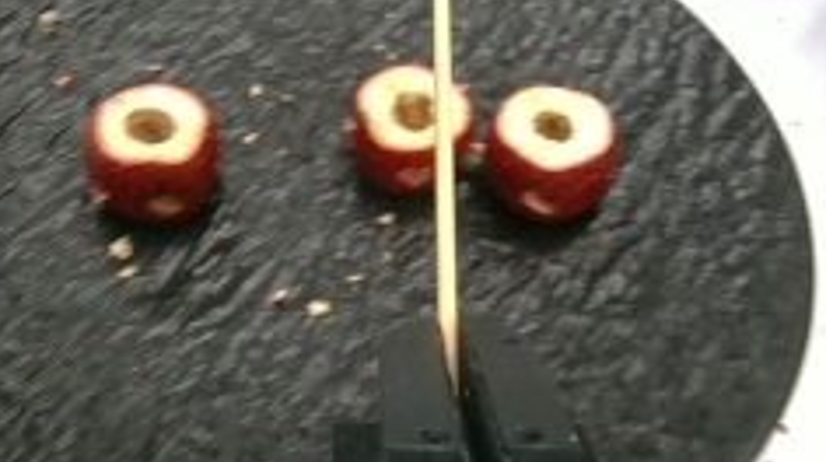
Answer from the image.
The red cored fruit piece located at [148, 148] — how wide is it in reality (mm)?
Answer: Maybe 27 mm.
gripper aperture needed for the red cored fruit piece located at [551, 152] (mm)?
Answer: Best guess: 30 mm.
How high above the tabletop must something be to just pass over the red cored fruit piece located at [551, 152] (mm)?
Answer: Its top is 30 mm up.
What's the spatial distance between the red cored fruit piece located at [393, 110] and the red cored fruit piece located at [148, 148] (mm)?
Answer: That's roughly 57 mm.
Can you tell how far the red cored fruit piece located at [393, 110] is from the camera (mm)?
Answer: 180 mm, roughly.
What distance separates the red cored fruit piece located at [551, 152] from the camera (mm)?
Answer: Maybe 169 mm.
